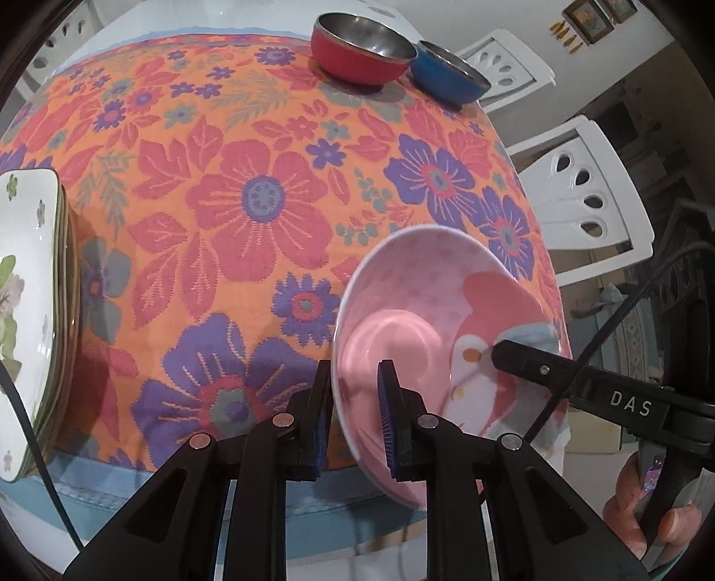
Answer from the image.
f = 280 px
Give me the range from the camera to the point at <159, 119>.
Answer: 0.15 m
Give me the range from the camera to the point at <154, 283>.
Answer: 0.13 m
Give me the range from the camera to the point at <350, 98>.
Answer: 0.23 m
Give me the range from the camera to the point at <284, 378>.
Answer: 0.14 m
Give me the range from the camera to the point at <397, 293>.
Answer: 0.15 m
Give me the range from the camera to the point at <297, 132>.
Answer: 0.19 m
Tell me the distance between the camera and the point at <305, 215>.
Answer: 0.17 m
